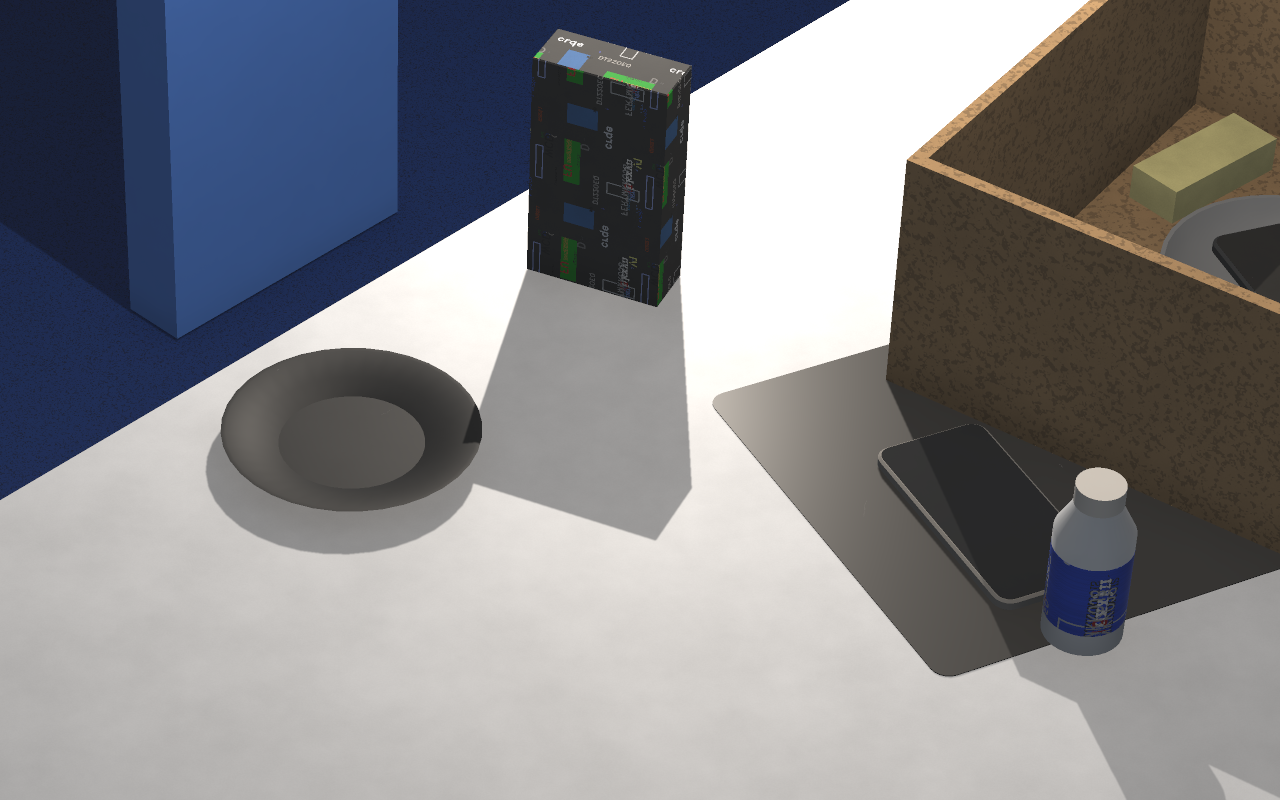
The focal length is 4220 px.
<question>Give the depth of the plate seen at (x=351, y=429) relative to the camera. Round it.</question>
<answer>2.6 metres</answer>
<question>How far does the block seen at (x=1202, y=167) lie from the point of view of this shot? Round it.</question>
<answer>2.8 metres</answer>
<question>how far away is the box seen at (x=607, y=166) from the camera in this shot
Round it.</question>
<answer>2.7 metres</answer>
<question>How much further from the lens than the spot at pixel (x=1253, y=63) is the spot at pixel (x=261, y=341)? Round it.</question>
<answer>1.0 metres</answer>
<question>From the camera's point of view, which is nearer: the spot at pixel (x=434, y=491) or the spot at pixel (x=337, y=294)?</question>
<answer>the spot at pixel (x=434, y=491)</answer>
